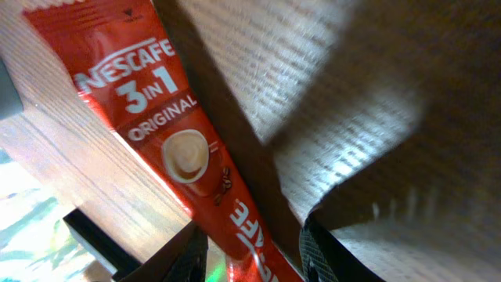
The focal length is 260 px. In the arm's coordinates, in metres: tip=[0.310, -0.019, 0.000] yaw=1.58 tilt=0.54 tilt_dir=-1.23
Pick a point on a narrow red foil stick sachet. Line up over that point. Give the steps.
Narrow red foil stick sachet: at (105, 35)
Where the gripper would land: (250, 230)
Offset right in the image ~ -0.042 m
Offset up in the image ~ 0.066 m
Image right, in the arm's axes = (cos(yaw), sin(yaw)) = (cos(1.58), sin(1.58)) = (-0.009, 1.000)
Image up, in the arm's axes = (-sin(yaw), cos(yaw)) = (-1.000, -0.009)
Move = offset right * image right + offset up * image up = -0.042 * (-0.009, 1.000) + 0.066 * (-1.000, -0.009) = (-0.066, -0.043) m
Target = tip + move = (0.310, -0.019) + (-0.066, -0.043) = (0.244, -0.062) m
Length of the move = sqrt((-0.066)**2 + (-0.043)**2) = 0.079 m
Lined up already (within 0.02 m)? 0.079 >= 0.02, so no
